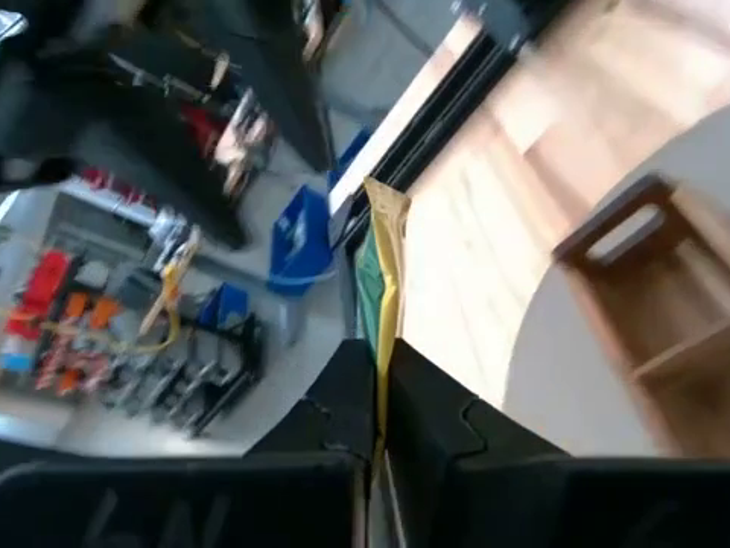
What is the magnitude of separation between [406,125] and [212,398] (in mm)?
2921

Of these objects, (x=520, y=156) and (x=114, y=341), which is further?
(x=114, y=341)

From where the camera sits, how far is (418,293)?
0.513 meters

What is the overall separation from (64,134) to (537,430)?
12.75 inches

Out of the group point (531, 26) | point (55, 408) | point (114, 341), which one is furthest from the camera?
point (55, 408)

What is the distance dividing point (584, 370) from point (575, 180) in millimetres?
152

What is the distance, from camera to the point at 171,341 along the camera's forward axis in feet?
8.834

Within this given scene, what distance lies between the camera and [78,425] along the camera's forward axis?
409.1 centimetres

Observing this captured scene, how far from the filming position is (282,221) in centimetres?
317.3

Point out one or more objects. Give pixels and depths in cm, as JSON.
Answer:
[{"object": "packet", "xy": [379, 288], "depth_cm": 9.3}]

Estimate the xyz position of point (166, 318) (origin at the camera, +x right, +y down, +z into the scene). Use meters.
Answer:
(-1.098, 0.248, 2.645)

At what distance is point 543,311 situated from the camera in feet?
1.229

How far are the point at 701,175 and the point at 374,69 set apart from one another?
2831 mm

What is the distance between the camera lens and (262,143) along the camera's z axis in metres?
1.856

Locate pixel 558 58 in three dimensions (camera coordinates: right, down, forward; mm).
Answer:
(176, -196, 462)

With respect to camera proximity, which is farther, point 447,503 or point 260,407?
point 260,407

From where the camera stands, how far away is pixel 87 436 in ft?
13.567

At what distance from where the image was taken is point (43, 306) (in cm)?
241.6
